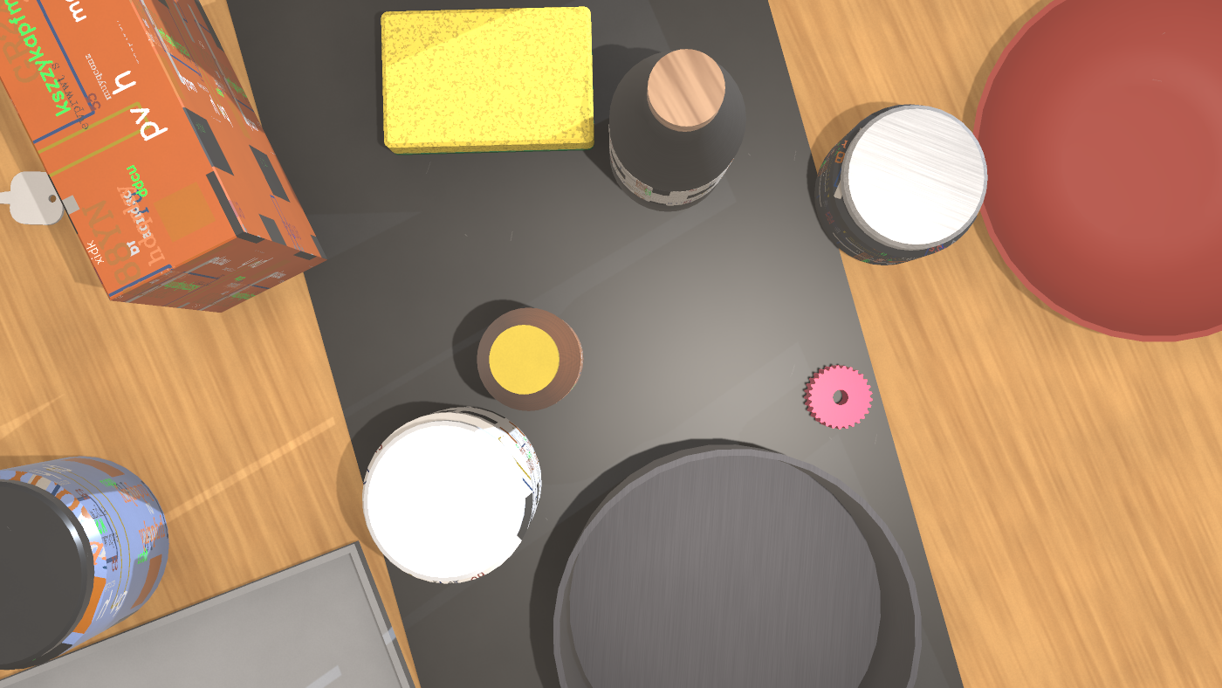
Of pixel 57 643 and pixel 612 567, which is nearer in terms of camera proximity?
pixel 57 643

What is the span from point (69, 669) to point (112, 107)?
1.117 feet

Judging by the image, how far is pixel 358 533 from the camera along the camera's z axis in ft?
3.094

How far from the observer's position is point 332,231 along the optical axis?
37.05 inches

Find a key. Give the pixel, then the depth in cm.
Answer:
(32,199), 94.1 cm

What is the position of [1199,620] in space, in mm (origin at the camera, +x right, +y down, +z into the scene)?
(302, 142, 943)

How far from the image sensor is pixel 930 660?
940mm

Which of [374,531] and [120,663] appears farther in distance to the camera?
[120,663]

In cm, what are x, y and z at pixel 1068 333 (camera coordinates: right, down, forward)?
(23.5, -0.5, 94.4)

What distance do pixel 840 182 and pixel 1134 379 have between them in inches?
8.21

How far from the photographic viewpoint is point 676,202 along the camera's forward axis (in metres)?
0.883

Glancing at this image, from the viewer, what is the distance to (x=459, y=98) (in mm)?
905

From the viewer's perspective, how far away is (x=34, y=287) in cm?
94.4

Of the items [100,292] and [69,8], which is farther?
[100,292]

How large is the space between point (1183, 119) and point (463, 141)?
1.207ft

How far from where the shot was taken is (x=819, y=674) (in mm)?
936

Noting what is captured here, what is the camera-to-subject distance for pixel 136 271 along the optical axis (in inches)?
28.76

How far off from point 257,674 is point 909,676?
33.1 centimetres

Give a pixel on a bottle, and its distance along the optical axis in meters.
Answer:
(675,129), 0.725 meters
